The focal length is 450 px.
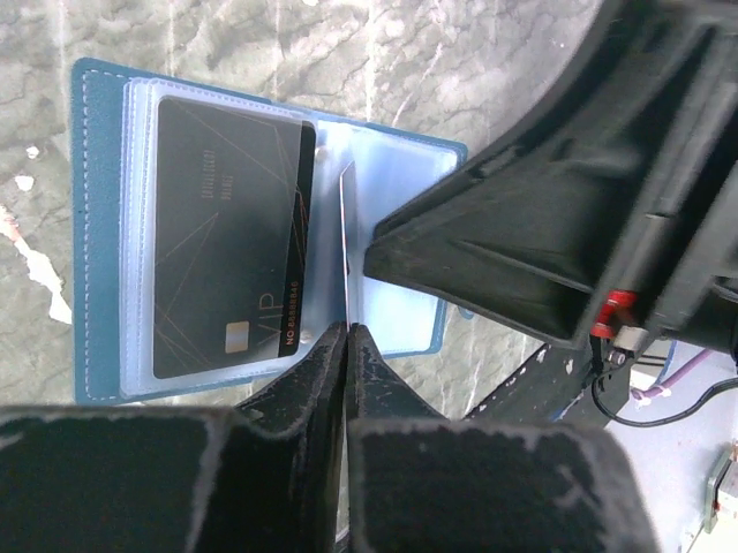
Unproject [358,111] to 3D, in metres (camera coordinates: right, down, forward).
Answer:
(-0.004, -0.068, 0.182)

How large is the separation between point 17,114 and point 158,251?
1.97 inches

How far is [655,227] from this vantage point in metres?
0.127

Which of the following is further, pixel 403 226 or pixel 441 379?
pixel 441 379

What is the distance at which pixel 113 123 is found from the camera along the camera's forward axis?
130mm

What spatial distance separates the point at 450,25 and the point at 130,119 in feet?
0.472

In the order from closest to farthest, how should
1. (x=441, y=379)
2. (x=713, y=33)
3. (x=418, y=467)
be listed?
(x=418, y=467) → (x=713, y=33) → (x=441, y=379)

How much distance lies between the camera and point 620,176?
12.8 cm

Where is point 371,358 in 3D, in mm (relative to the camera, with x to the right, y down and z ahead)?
(1, 21, 122)

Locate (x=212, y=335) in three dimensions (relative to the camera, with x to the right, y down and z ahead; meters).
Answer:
(-0.052, 0.019, 0.153)

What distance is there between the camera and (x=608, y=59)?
13.8cm

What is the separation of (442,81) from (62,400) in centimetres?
19.3

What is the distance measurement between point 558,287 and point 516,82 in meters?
0.131

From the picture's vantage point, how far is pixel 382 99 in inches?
7.37

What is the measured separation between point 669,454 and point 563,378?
306 mm

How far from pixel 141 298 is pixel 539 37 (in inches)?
9.14

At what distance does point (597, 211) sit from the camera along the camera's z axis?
0.140 m

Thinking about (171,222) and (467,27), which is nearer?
(171,222)

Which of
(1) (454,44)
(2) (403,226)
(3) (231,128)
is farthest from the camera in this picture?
(1) (454,44)

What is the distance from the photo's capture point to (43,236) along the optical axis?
12.9 cm

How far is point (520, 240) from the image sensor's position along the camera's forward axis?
0.495 ft

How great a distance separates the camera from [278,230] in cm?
15.9

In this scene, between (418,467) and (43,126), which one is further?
(43,126)
